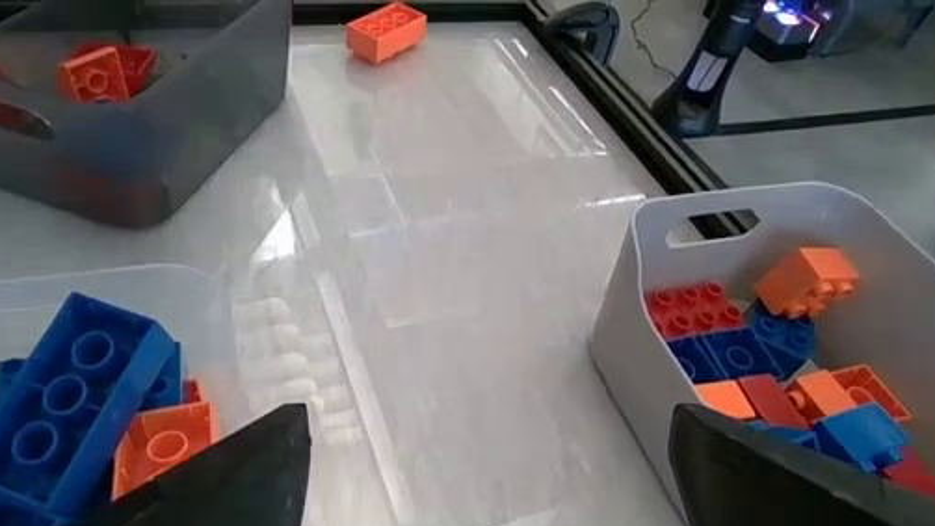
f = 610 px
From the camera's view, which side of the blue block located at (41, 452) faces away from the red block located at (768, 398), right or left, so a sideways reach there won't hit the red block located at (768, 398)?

left

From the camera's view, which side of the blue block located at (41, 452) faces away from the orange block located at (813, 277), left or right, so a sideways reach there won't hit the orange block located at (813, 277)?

left

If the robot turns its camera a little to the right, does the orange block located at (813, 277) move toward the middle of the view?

yes

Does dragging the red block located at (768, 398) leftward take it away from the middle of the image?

no

